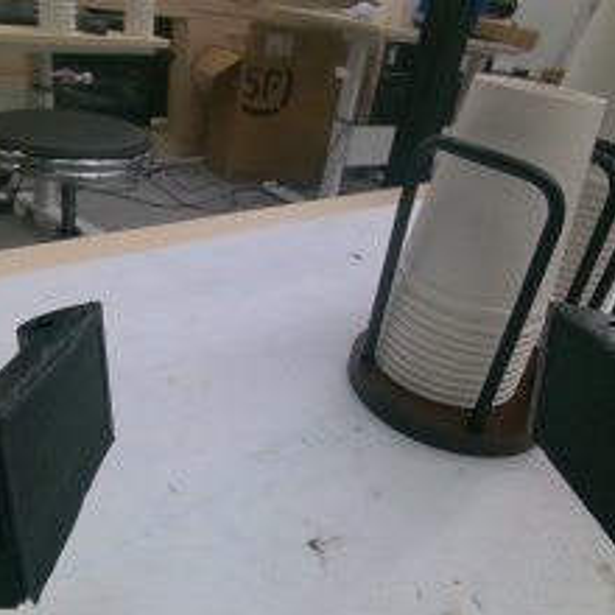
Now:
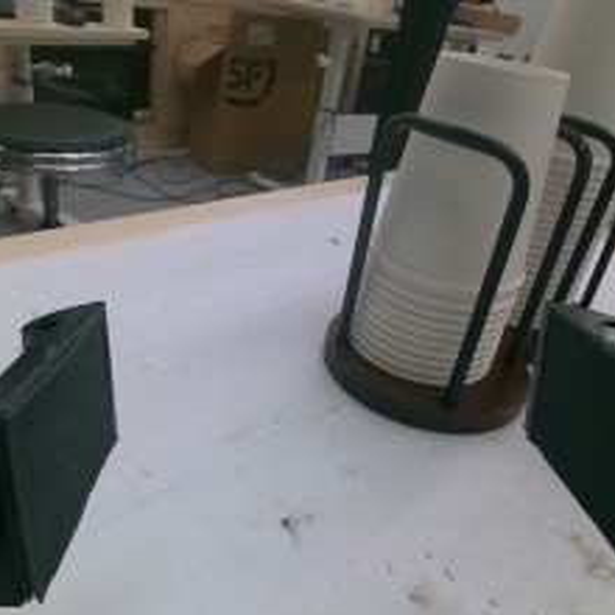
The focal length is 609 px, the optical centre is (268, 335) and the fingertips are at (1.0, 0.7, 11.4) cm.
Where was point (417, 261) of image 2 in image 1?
[446, 281]
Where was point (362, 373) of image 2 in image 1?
[387, 392]
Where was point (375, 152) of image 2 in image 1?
[394, 166]
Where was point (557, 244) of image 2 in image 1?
[588, 267]
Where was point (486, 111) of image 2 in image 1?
[520, 135]
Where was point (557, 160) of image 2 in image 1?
[589, 183]
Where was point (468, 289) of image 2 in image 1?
[498, 311]
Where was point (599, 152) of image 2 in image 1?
out of view
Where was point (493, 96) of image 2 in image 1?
[528, 120]
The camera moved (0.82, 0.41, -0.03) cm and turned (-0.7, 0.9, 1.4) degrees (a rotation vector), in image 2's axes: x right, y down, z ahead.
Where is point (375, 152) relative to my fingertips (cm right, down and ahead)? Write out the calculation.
In image 1: (394, 166)
Lens distortion: small
With the camera's turn undone = (394, 166) rotated by (0.7, -0.9, -1.4) degrees = (380, 156)
Disparity in x = 380 - 375 = 5 px, too small to triangulate
Depth ≈ 26.5 cm
Right of the camera = (x - centre x) × depth / focal length = (375 - 268) × 26.5 / 609 = 4.7 cm
Down from the camera = (y - centre y) × depth / focal length = (152 - 335) × 26.5 / 609 = -8.0 cm
Offset = (right, down, depth) - fingertips = (4.7, -8.0, 26.5) - (1.0, 0.7, 11.4) = (3.7, -8.7, 15.1) cm
Between the fingers? no
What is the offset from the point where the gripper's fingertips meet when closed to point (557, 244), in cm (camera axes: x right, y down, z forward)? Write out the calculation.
In image 1: (588, 267)
Lens distortion: small
With the camera's turn undone = (588, 267) rotated by (0.7, -0.9, -1.4) degrees = (575, 252)
Disparity in x = 575 - 557 = 18 px
Pixels from centre = 575 - 268 = 307 px
Depth = (focal length × move right - pixels from centre × move ahead) / disparity = (609 × 0.82 - 307 × (-0.03)) / 18 = (499.38 - (-9.21)) / 18 = 508.59 / 18 = 28.3 cm
Right of the camera = (x - centre x) × depth / focal length = (557 - 268) × 28.3 / 609 = 13.4 cm
Down from the camera = (y - centre y) × depth / focal length = (244 - 335) × 28.3 / 609 = -4.2 cm
Offset = (right, down, depth) - fingertips = (13.4, -4.2, 28.3) - (1.0, 0.7, 11.4) = (12.4, -4.9, 16.9) cm
Between the fingers? no
